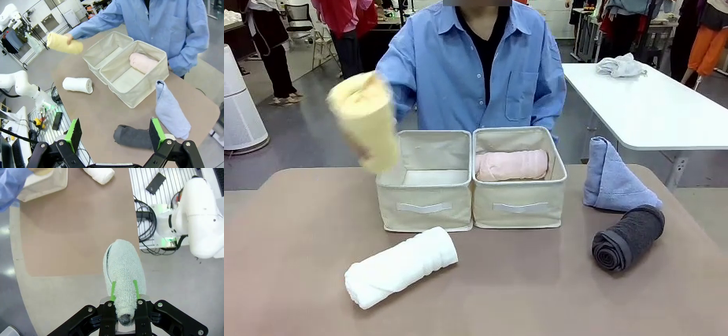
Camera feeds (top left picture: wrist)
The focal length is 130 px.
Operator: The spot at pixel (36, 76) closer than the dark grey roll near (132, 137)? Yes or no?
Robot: no
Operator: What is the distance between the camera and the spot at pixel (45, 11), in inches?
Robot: about 124.2 in
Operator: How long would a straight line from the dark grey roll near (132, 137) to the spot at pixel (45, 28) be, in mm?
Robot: about 4313 mm
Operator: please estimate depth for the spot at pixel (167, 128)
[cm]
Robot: about 47.2 cm
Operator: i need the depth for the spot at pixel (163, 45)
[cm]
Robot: about 58.9 cm
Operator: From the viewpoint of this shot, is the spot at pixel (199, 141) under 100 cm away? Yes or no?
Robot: yes
